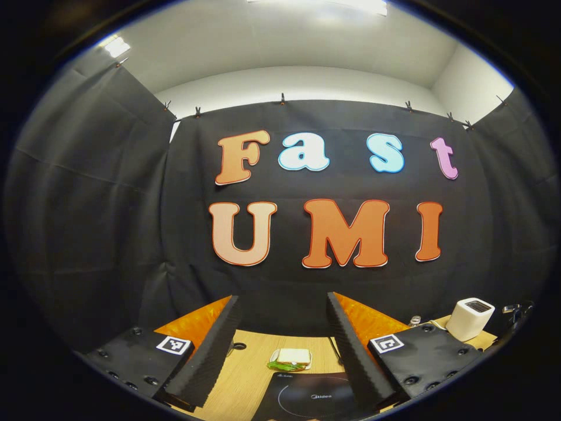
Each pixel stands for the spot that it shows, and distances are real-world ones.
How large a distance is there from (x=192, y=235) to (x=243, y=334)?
0.568 m

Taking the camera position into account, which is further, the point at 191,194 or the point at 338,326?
the point at 191,194

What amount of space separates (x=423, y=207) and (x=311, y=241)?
51.0 centimetres

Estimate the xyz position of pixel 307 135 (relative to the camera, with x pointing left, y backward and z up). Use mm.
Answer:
(-128, -803, 398)

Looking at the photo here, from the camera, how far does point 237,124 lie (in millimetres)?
921

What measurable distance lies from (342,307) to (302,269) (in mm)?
591

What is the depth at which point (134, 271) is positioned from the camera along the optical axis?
1.864ft

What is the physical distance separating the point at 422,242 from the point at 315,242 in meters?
0.456

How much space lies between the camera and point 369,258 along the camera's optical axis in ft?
2.056

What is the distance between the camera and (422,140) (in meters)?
0.674

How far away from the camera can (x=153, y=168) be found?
81.8 centimetres

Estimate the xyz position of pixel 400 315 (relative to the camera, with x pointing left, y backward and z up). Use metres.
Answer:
(-0.489, -0.524, -0.480)

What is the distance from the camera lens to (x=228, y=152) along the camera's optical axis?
866 mm

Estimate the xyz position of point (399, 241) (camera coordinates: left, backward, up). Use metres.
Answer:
(-0.463, -0.613, -0.137)

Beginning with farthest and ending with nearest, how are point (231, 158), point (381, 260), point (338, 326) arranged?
point (231, 158), point (381, 260), point (338, 326)

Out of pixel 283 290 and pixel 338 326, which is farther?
pixel 283 290

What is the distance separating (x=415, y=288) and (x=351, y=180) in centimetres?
57.7

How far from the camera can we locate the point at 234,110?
965 millimetres

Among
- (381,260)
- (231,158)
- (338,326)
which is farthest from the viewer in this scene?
(231,158)

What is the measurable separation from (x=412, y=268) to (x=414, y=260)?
0.124 feet

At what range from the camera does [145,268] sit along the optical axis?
0.634 metres

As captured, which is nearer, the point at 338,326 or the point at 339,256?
the point at 338,326

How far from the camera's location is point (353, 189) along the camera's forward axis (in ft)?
2.296
